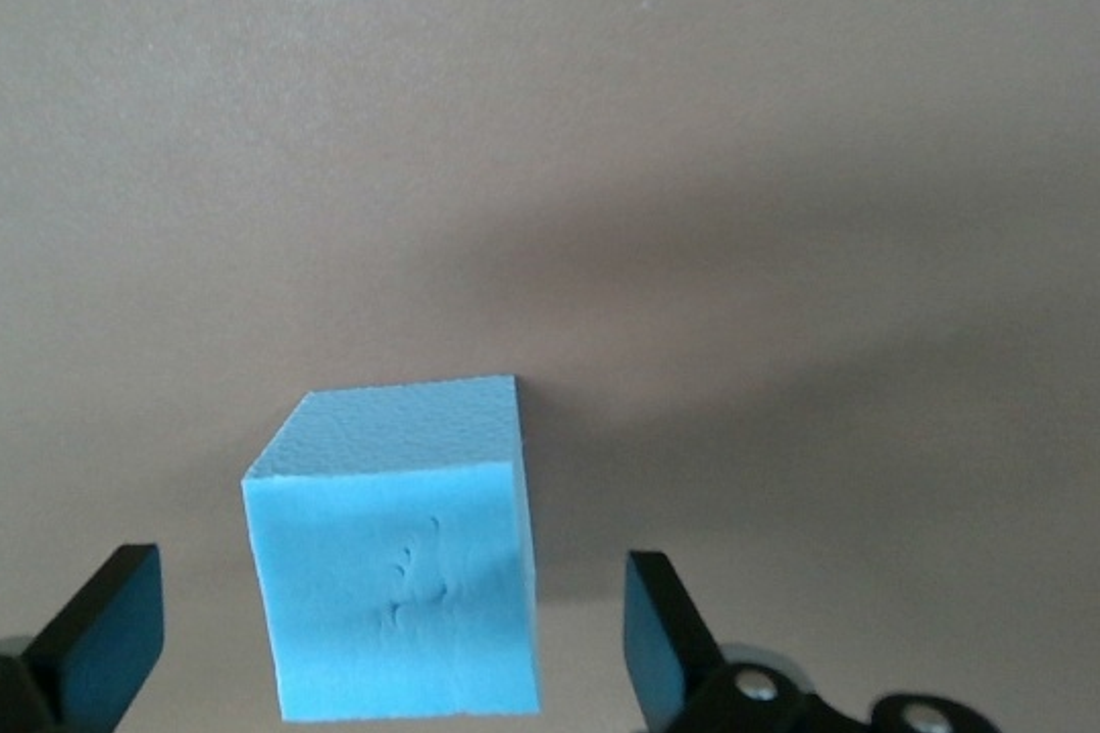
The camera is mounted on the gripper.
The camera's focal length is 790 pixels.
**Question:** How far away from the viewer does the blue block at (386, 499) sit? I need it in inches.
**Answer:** Estimated at 6.5 in.

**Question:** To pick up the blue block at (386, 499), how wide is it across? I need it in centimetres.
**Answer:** 5.8 cm or so.

